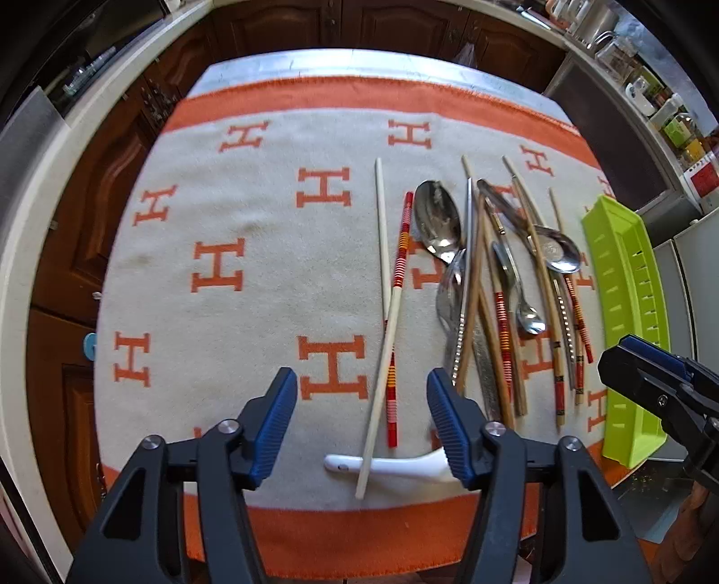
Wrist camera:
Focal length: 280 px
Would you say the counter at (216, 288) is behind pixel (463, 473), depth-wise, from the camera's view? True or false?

true

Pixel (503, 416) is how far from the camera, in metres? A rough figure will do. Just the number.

0.18

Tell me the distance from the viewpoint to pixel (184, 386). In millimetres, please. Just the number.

172

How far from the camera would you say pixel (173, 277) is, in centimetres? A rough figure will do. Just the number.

19

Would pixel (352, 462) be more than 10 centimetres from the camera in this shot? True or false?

true

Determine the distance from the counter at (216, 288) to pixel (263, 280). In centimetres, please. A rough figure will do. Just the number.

4

